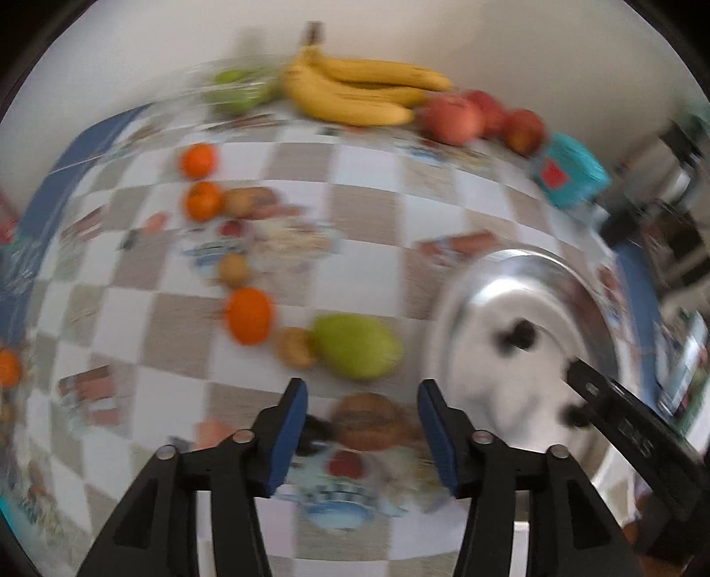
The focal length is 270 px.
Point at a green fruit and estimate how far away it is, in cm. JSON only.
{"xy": [356, 345], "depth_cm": 15.4}
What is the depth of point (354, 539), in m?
0.14
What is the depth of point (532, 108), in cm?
29.8
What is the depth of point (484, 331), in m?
0.20
